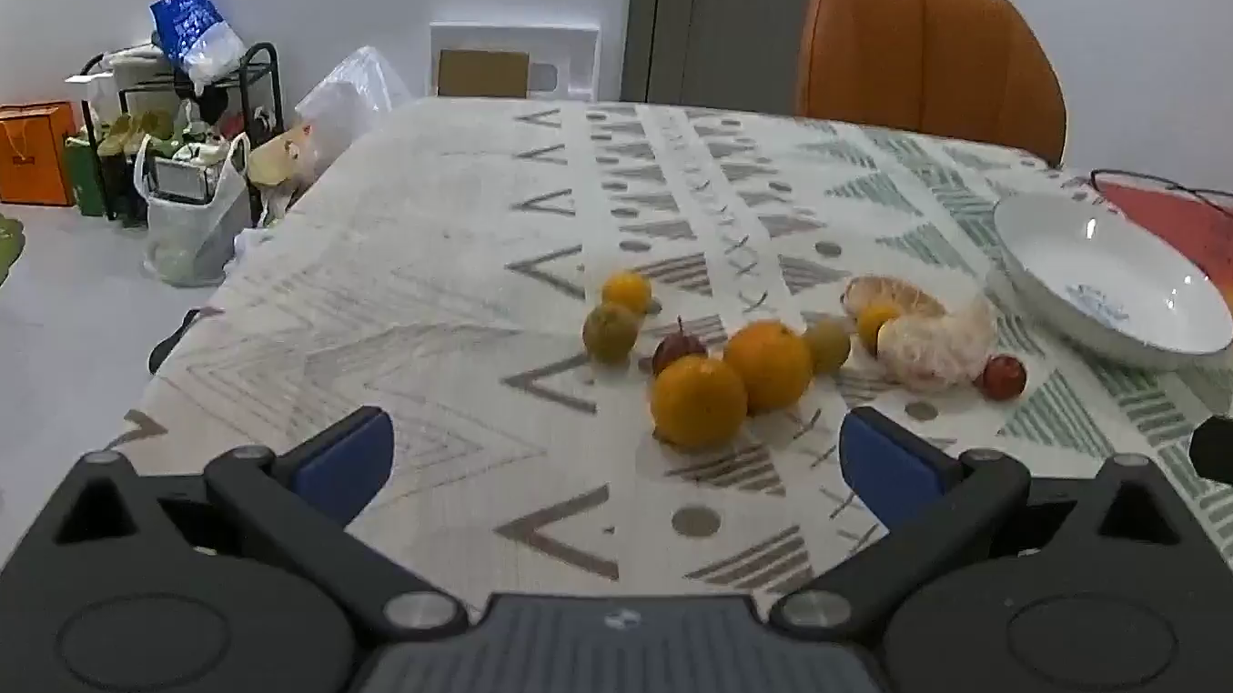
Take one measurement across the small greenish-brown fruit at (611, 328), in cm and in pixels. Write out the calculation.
Physical size: about 2.8 cm
Edge pixels: (600, 361), (619, 305)
Size in pixels = sqrt((619 - 600)^2 + (361 - 305)^2) = 59 px
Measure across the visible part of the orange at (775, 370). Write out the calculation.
Physical size: about 4.0 cm
Edge pixels: (751, 324), (792, 403)
Size in pixels = sqrt((792 - 751)^2 + (403 - 324)^2) = 89 px
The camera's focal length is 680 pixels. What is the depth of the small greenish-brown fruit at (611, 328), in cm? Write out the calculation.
Distance from the camera = focal length * physical size / size in pixels = 680 * 2.8 / 59 = 32.3 cm
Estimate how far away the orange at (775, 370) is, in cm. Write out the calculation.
Distance from the camera = focal length * physical size / size in pixels = 680 * 4.0 / 89 = 30.6 cm
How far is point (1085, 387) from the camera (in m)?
0.318
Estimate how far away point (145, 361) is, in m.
1.269
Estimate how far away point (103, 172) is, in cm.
161.4
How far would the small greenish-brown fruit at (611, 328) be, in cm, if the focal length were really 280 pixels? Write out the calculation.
Distance from the camera = focal length * physical size / size in pixels = 280 * 2.8 / 59 = 13.3 cm
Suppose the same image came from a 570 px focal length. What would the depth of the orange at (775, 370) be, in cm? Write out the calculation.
Distance from the camera = focal length * physical size / size in pixels = 570 * 4.0 / 89 = 25.6 cm
